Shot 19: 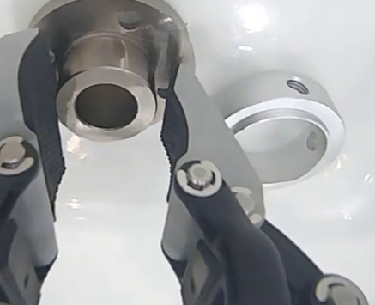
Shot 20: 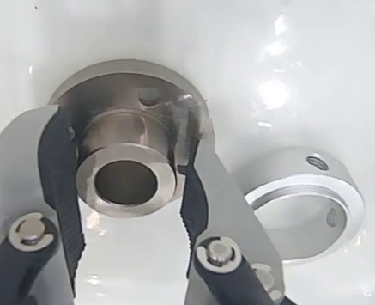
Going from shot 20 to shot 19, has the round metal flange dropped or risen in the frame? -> risen
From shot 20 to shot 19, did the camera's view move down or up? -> down
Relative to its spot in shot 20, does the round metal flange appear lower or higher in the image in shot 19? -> higher
